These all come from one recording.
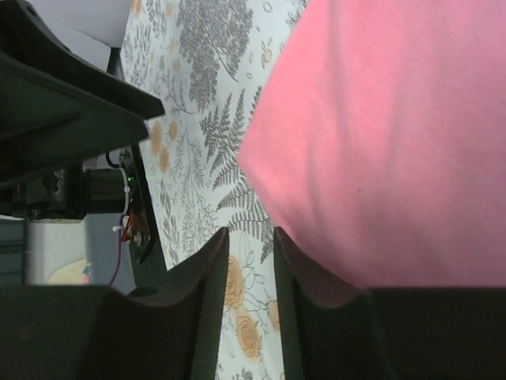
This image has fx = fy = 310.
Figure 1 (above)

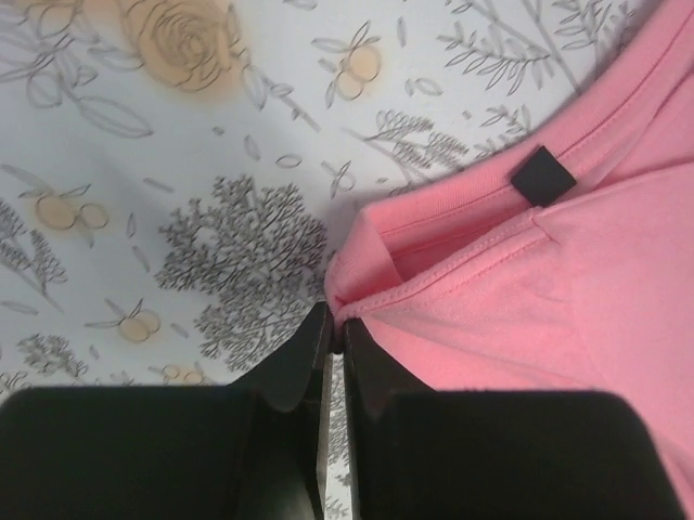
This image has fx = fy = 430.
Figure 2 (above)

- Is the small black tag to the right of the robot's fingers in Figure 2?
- Yes
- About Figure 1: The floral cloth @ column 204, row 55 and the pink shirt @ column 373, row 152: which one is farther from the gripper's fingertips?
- The floral cloth
